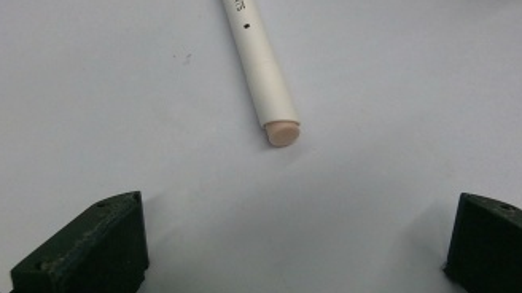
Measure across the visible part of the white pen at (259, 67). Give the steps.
Real size ≈ 1.2 cm
Edges: (245, 73), (276, 61)
Size in pixels = √((276 − 245)² + (73 − 61)²) = 33 px
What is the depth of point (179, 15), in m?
0.151
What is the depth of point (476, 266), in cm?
7.9
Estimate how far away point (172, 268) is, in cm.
10.1
